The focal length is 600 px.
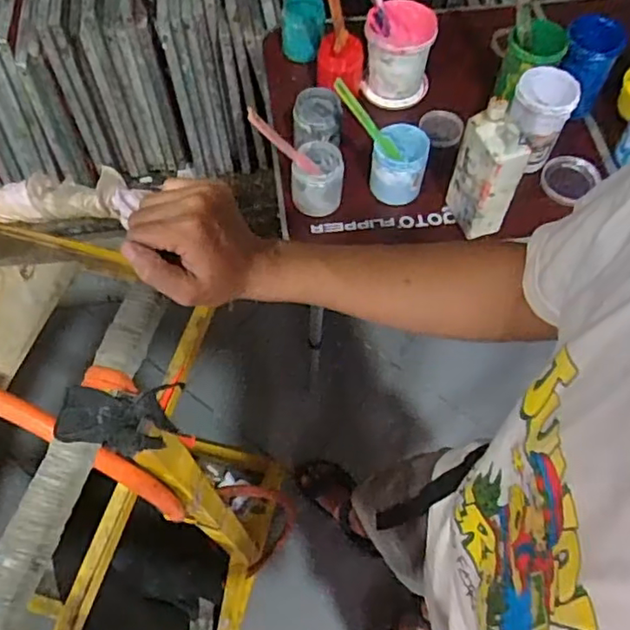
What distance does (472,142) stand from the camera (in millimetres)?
892

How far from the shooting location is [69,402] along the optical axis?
0.41 meters

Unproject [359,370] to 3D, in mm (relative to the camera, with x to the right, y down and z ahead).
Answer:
(114, 141, 1542)

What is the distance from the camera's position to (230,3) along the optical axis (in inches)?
55.48

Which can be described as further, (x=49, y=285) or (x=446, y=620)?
(x=49, y=285)

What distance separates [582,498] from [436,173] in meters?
0.93

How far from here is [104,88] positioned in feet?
4.94

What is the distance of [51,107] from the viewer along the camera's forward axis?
1.48 meters

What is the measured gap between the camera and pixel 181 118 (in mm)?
1656

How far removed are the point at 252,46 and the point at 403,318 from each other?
3.383 ft

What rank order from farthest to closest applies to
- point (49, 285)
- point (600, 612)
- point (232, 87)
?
point (232, 87)
point (49, 285)
point (600, 612)

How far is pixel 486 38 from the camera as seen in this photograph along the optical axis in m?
1.21

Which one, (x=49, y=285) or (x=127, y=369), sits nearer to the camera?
(x=127, y=369)

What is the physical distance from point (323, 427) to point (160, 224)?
116.4 cm

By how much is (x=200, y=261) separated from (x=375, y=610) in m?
1.16

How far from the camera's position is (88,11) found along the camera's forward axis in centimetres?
135.2

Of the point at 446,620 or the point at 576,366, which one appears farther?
the point at 446,620

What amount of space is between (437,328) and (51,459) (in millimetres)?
314

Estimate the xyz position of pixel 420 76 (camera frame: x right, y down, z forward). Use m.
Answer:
(0.200, -0.451, 1.141)

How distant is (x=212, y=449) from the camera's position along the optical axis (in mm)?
1439

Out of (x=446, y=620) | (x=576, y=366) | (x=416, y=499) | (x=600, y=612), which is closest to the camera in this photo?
(x=600, y=612)

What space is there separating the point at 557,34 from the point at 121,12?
945 millimetres

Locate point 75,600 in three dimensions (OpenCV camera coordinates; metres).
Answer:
(-0.196, 0.234, 0.493)
